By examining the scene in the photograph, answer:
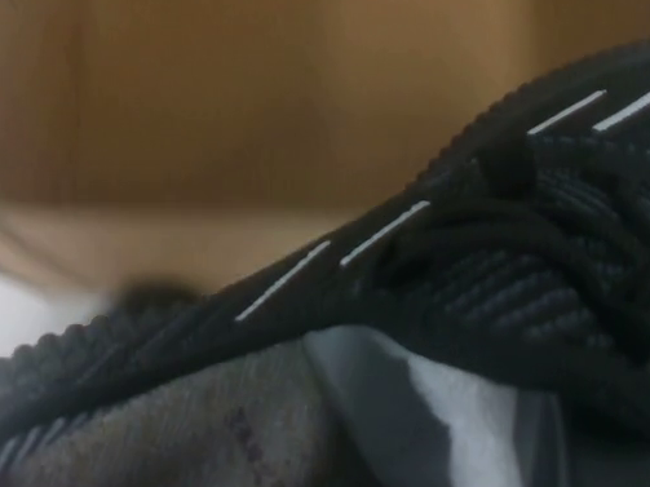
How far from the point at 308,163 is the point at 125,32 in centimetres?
12.7

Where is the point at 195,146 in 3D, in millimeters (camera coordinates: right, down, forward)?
(-67, -50, 401)

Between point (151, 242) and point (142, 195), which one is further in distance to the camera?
point (142, 195)

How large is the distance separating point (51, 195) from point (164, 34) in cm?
10.7

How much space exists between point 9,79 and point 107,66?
2.96 inches

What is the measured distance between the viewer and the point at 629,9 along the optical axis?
401 millimetres

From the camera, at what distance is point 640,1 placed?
1.317 ft

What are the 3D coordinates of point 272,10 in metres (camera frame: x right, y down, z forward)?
(-0.029, -0.125, 0.418)

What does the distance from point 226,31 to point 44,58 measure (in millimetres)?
95

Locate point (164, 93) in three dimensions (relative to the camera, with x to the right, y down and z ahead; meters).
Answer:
(-0.085, -0.080, 0.410)

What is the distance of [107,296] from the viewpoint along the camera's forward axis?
374mm

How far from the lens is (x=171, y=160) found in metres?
0.400

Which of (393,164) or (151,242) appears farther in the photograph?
(393,164)

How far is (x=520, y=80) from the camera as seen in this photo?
1.299ft

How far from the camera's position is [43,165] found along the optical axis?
383 mm

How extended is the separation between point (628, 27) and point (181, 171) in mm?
236

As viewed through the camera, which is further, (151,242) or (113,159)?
(113,159)

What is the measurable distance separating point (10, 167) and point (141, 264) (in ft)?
0.285

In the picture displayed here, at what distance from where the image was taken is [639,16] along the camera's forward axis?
399 millimetres

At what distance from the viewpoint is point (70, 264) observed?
0.317m

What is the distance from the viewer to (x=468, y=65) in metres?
0.402
